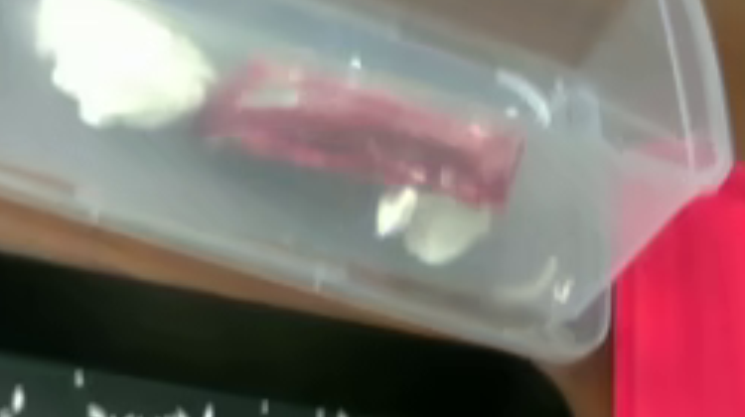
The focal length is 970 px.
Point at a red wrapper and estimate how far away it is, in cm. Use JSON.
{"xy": [308, 120], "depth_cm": 31.7}
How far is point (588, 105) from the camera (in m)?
0.483
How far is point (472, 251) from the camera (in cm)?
36.8
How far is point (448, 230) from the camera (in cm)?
35.9
